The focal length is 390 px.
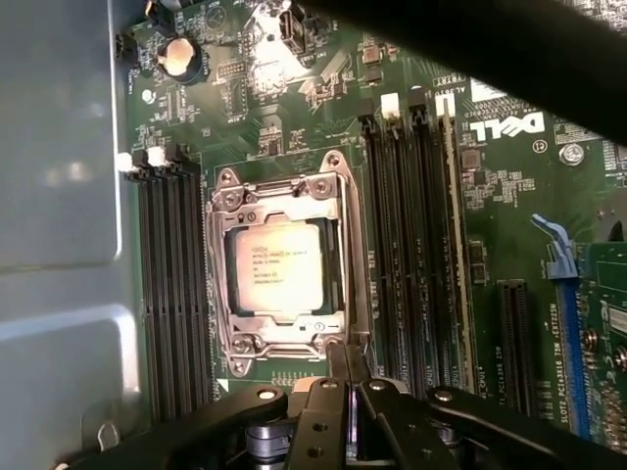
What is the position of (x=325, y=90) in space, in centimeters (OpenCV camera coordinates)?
(0.5, -6.8, 17.7)

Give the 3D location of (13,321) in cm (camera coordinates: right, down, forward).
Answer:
(-12.2, 3.3, 15.4)

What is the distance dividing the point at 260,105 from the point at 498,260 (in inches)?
5.05

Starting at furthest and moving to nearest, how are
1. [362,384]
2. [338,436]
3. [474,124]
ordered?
[474,124]
[362,384]
[338,436]

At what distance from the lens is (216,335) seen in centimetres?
19.2

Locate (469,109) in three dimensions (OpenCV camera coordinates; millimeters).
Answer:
(63, -53, 157)

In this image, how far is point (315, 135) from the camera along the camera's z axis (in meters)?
0.18

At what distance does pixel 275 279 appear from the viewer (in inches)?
6.88

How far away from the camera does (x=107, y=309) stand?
0.20 meters

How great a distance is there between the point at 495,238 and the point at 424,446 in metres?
0.10

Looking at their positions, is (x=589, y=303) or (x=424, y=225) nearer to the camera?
(x=589, y=303)

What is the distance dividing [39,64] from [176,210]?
8.7 centimetres

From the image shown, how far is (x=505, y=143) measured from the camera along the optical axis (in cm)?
15.2

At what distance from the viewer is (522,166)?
0.492 ft

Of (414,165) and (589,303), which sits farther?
(414,165)

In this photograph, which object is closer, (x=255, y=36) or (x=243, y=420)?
(x=243, y=420)

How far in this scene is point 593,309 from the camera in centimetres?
12.0

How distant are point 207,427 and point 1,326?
115 millimetres

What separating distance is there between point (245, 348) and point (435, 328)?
87 millimetres

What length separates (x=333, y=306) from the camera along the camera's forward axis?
16.8cm

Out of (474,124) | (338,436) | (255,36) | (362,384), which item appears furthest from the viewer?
(255,36)

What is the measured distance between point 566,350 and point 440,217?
0.07 metres

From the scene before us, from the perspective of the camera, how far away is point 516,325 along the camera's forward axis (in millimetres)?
145
